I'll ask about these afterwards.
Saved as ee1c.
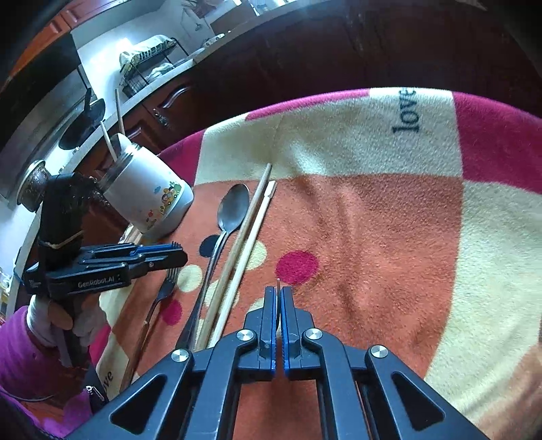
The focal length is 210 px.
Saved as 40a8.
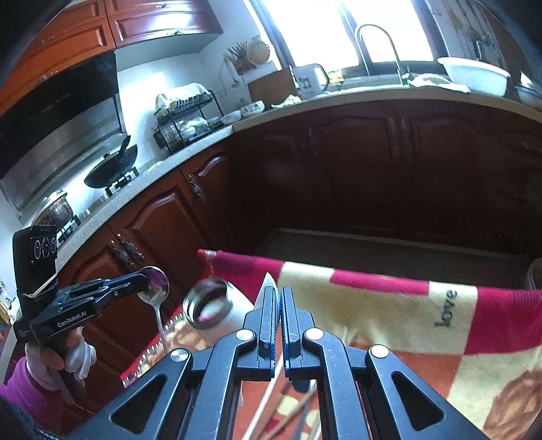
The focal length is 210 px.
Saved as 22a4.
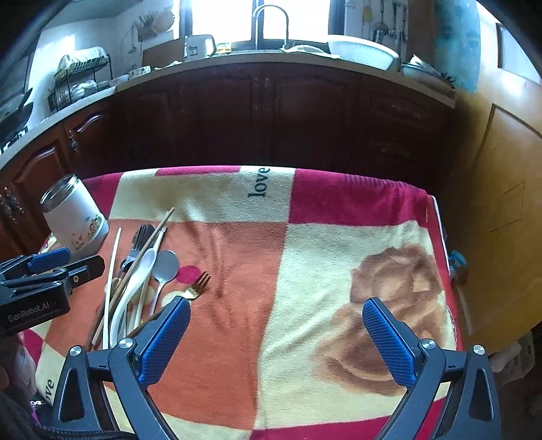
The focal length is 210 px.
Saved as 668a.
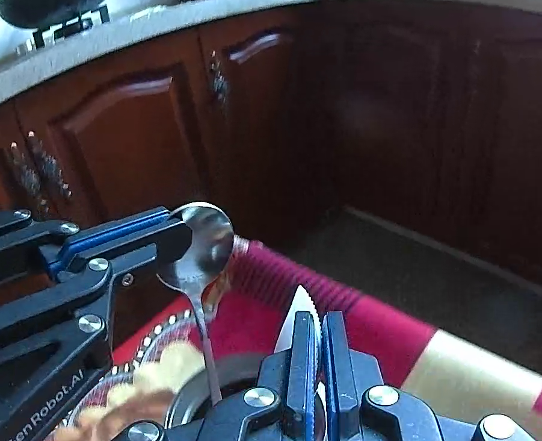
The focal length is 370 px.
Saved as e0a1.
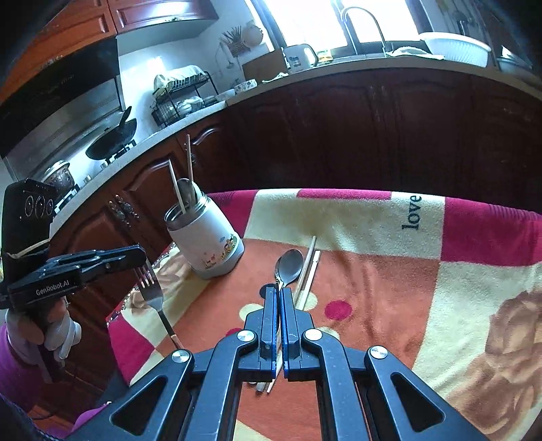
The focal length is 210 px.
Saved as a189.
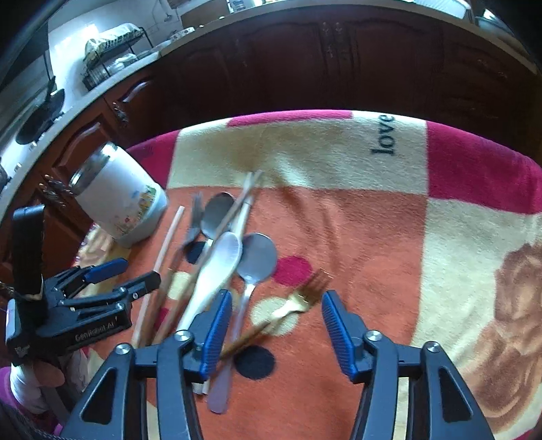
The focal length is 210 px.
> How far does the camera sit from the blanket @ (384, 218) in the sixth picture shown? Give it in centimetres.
17.6
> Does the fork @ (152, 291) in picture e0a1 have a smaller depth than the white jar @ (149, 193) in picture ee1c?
yes
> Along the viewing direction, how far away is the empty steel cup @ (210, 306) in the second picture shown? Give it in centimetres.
31.9
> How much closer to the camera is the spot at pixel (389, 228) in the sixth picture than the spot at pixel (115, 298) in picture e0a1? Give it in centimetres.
54.6
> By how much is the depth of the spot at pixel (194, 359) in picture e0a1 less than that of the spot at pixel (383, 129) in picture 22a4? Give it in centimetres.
69.7
